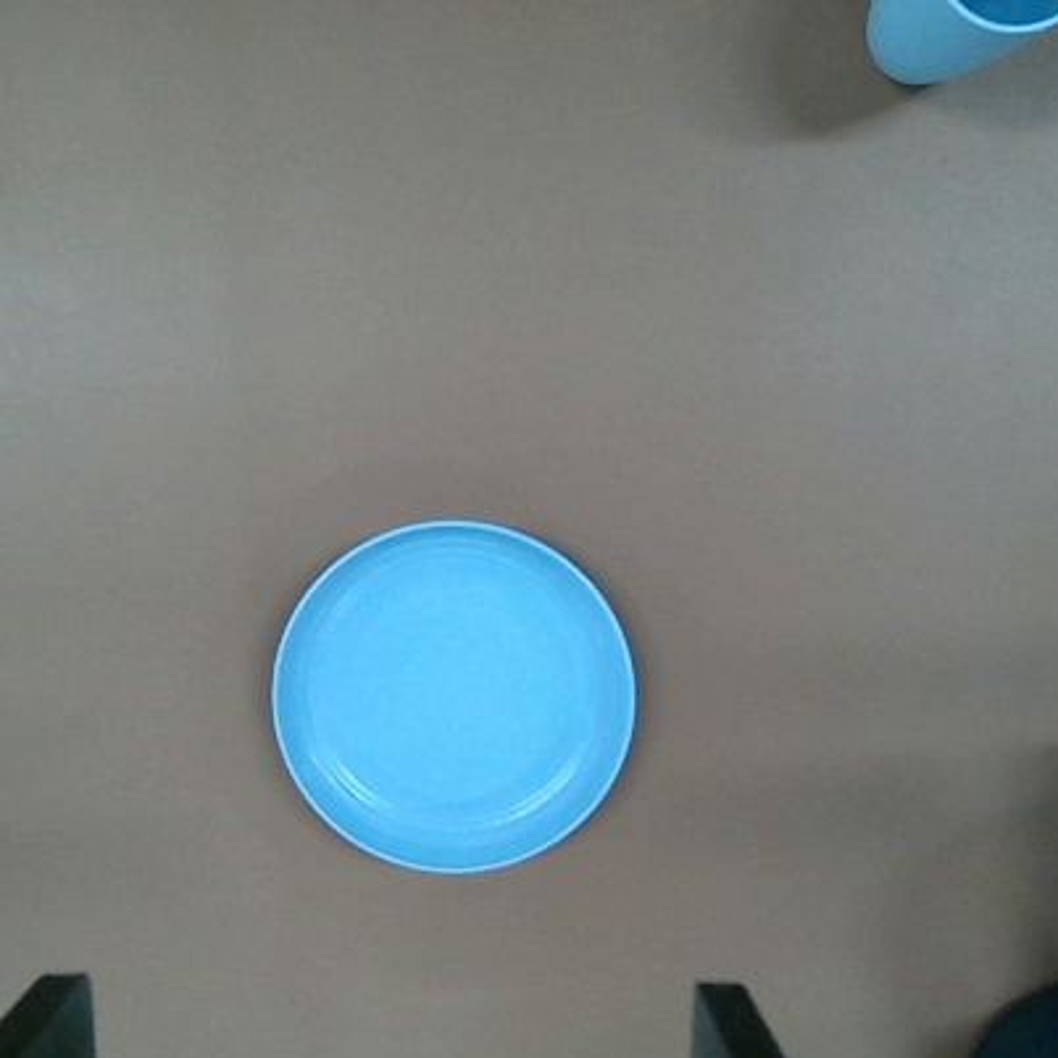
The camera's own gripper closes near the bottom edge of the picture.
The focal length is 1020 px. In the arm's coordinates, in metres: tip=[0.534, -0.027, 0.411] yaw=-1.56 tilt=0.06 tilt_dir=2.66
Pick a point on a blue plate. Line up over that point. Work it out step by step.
Blue plate: at (453, 664)
Where the gripper would land: (462, 622)
Error right in the picture ≈ -0.004 m
Error up in the picture ≈ -0.024 m
Picture right, in the arm's axes = (cos(yaw), sin(yaw)) = (cos(-1.56), sin(-1.56)) = (0.011, -1.000)
Picture up, in the arm's axes = (-sin(yaw), cos(yaw)) = (1.000, 0.011)
Move = error right × picture right + error up × picture up = -0.004 × (0.011, -1.000) + (-0.024) × (1.000, 0.011) = (-0.024, 0.004) m
New position = tip + move = (0.534, -0.027) + (-0.024, 0.004) = (0.510, -0.023) m
Distance to move = √((-0.024)² + 0.004²) = 0.024 m
Lined up before moving (within 0.02 m)? 0.024 ≥ 0.02, so no
